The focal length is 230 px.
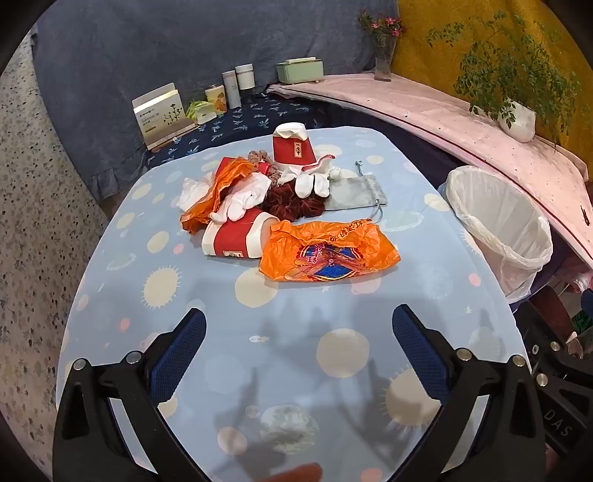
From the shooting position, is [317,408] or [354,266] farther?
[354,266]

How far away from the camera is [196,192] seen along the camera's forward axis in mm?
336

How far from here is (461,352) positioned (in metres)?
0.062

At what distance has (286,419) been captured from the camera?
154 millimetres

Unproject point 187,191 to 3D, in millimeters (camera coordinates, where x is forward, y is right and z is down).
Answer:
(338, -180, -81)

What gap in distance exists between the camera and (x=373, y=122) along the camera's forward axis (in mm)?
665

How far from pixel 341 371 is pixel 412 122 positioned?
1.899 ft

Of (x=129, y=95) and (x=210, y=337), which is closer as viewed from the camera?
(x=210, y=337)

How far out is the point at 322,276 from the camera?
240 mm

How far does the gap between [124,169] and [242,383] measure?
3.285 feet

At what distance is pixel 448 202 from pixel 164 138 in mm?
899

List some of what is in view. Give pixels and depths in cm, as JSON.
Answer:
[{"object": "grey pouch", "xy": [355, 193], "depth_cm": 33.1}, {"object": "dark red scrunchie", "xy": [292, 202], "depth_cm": 30.0}, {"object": "upright-looking inverted cup", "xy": [292, 148], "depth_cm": 36.9}, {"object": "flattened orange bag", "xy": [330, 252], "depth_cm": 26.1}, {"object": "bench", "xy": [297, 356], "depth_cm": 19.5}, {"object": "tipped red-and-white paper cup", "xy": [233, 239], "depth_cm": 25.9}]

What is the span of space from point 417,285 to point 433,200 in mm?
165

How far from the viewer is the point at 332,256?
259 mm

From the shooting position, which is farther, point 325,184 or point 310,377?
point 325,184

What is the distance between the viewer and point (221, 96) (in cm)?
82.1

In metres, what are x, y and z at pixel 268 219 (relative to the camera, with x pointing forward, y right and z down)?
(0.259, -0.034, -0.024)

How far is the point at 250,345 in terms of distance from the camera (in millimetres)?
205
